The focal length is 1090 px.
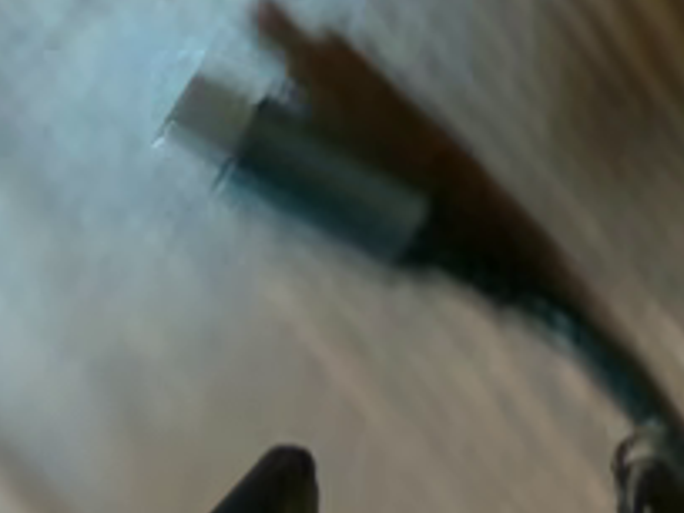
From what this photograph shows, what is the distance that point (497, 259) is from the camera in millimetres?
125

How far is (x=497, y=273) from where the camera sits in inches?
4.94

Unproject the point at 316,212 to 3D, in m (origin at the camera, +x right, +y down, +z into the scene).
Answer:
(-0.002, -0.005, 0.124)

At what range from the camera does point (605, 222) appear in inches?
4.62

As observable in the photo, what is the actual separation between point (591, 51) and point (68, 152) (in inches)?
2.53

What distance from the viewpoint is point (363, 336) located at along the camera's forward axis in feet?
0.455

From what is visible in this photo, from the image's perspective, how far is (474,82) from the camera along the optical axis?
0.364ft

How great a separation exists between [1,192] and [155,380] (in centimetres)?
3.3

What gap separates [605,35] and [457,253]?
0.109 feet

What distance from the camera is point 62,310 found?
0.498 feet

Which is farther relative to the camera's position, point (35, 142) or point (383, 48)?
point (35, 142)

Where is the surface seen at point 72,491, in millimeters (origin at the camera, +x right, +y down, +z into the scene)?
(-40, 35, 178)

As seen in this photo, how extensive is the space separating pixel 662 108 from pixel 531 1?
0.017 metres

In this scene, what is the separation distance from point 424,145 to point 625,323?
3.2 cm

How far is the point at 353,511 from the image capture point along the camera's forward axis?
0.162 m

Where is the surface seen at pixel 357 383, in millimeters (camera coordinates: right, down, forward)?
(2, 16, 144)

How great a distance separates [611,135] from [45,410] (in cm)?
9.6

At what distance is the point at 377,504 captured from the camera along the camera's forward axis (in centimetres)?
15.9

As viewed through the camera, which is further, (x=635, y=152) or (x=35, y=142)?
(x=35, y=142)

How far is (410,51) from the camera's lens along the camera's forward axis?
0.364 feet
